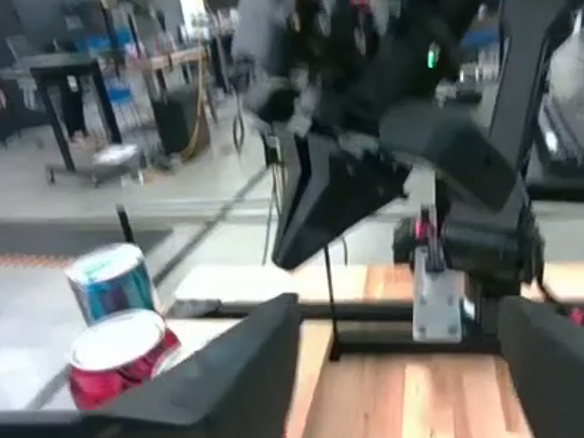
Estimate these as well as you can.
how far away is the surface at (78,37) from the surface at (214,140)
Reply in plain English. The surface at (214,140) and the surface at (78,37) are 1.43 m apart.
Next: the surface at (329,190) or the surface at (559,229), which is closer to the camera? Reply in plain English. Of the two, the surface at (329,190) and the surface at (559,229), the one nearest the camera is the surface at (329,190).
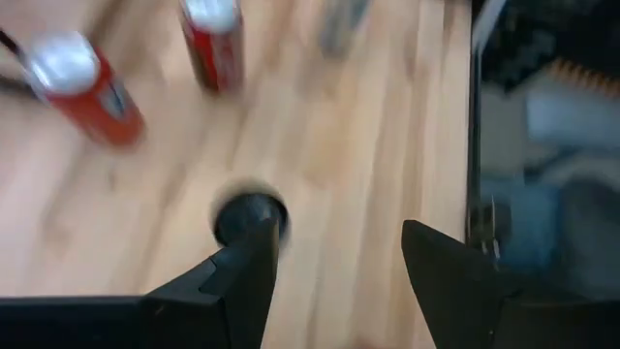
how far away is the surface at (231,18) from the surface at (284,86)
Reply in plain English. The surface at (284,86) and the surface at (231,18) are 0.14 m apart.
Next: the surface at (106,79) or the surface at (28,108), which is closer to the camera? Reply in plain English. Of the two, the surface at (106,79) and the surface at (28,108), the one nearest the camera is the surface at (106,79).
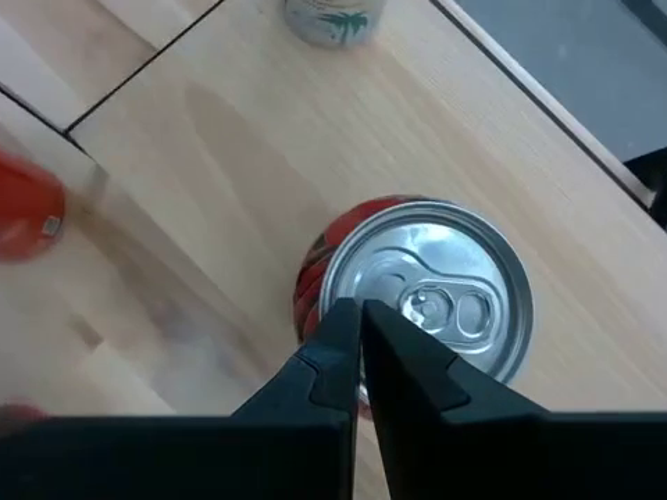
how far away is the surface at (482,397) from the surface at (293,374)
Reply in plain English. The surface at (293,374) and the surface at (482,397) are 0.03 m apart.
